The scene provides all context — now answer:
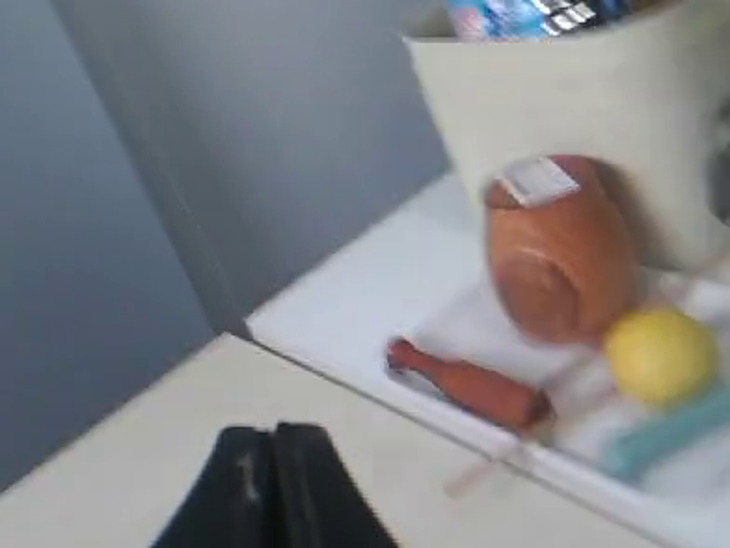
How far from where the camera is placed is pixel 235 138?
1.159 meters

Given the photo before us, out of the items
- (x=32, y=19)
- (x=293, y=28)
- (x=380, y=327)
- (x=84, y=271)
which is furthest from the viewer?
(x=293, y=28)

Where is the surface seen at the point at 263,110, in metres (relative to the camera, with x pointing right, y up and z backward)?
(-0.131, 0.212, -1.177)

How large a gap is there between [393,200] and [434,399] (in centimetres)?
70.6

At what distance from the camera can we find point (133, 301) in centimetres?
110.6

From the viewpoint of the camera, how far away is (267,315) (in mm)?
871

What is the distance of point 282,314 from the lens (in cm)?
86.4

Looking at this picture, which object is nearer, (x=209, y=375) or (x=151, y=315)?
(x=209, y=375)

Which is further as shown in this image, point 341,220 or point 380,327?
point 341,220

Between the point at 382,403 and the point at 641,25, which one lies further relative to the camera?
the point at 382,403

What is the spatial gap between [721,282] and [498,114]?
0.199 metres

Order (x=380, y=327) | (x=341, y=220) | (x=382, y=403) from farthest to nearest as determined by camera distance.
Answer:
(x=341, y=220), (x=380, y=327), (x=382, y=403)

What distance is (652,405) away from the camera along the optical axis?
0.590 m

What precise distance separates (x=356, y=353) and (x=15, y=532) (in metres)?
0.307

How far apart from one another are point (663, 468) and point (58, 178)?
72.7 cm

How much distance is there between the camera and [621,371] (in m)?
0.598

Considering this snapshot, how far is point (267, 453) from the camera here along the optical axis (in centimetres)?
10.5

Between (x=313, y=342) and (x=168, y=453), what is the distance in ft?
0.514

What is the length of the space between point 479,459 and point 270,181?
2.167 feet

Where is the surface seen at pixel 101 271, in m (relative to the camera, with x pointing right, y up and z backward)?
(-0.314, 0.003, -1.071)

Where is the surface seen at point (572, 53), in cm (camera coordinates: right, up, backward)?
(13.5, 14.5, -61.4)

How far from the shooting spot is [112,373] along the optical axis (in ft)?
3.625

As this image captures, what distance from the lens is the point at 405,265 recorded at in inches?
34.35
